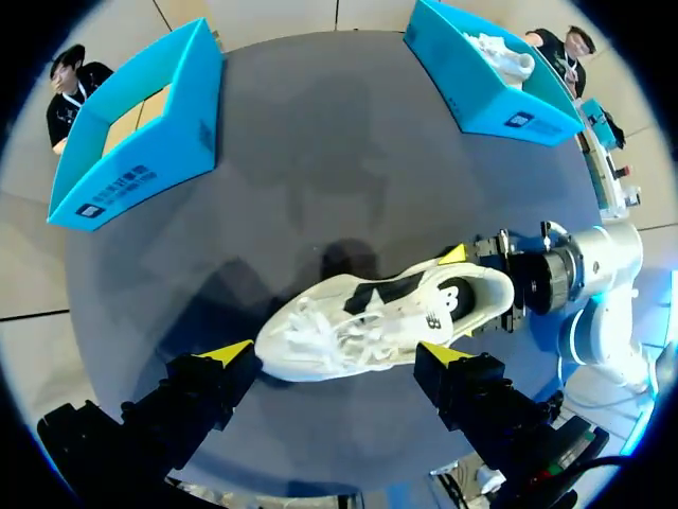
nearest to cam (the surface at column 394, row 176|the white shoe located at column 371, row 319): The white shoe located at column 371, row 319
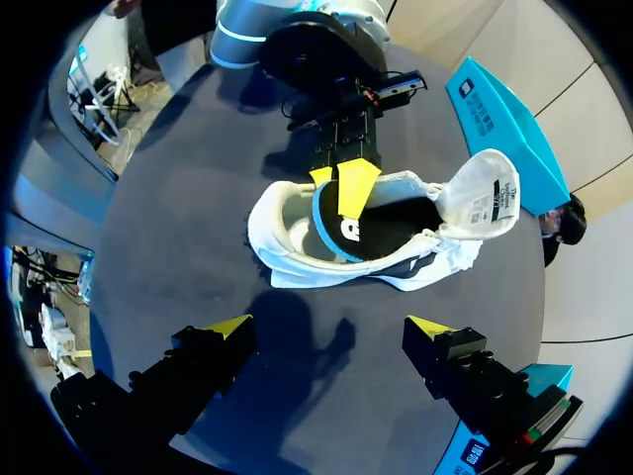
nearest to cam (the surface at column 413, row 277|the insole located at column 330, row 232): The insole located at column 330, row 232
